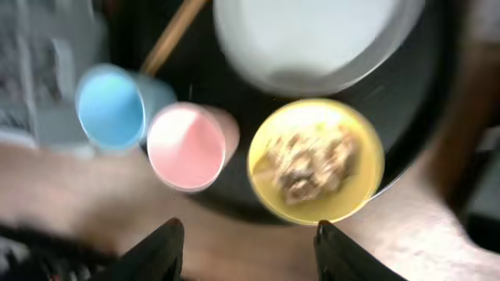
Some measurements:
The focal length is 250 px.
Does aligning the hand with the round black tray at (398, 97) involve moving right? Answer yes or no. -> yes
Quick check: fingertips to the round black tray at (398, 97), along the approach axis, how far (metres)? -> 0.179 m
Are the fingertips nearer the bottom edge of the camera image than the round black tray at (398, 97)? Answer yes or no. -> yes
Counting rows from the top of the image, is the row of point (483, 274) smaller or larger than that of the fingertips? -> larger
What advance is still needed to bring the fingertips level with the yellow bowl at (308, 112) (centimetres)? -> 17.7 cm
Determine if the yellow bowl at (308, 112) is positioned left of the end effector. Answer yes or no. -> no
